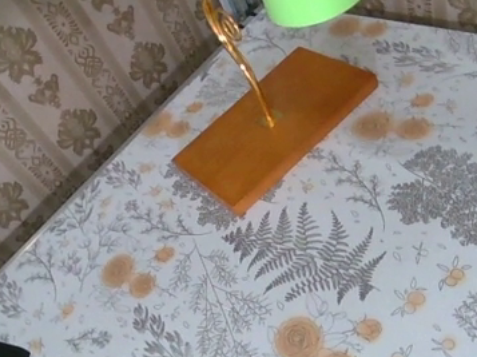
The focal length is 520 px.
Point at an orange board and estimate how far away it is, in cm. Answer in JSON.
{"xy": [277, 131], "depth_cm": 56.6}
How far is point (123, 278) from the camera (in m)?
0.548
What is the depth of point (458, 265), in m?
0.412
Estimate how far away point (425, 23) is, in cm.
61.9
